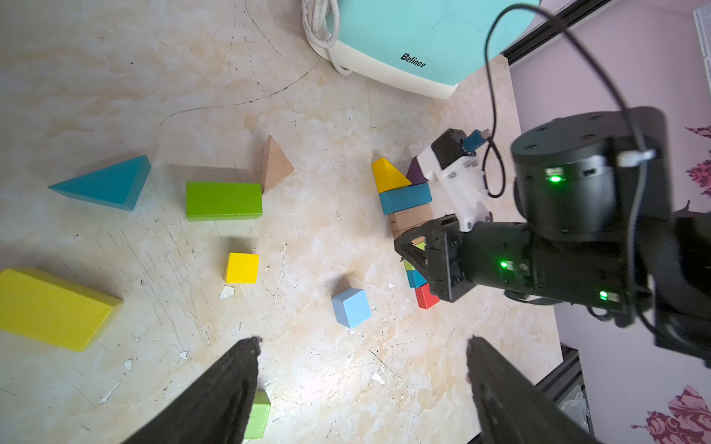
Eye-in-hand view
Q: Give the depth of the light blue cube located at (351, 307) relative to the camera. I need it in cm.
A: 26.9 cm.
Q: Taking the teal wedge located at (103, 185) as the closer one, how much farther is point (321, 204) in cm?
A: 12.2 cm.
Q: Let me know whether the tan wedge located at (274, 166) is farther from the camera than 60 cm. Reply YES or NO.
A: NO.
